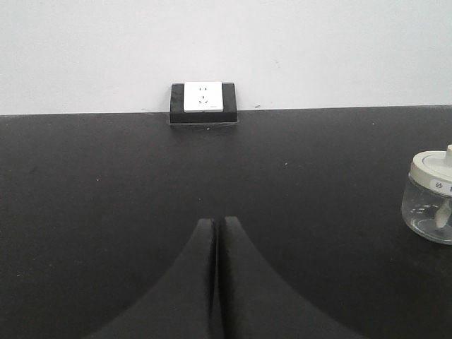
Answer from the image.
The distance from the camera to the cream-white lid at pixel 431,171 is 35.1 centimetres.
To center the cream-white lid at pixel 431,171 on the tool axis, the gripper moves 21.8 centimetres right and 7.3 centimetres down.
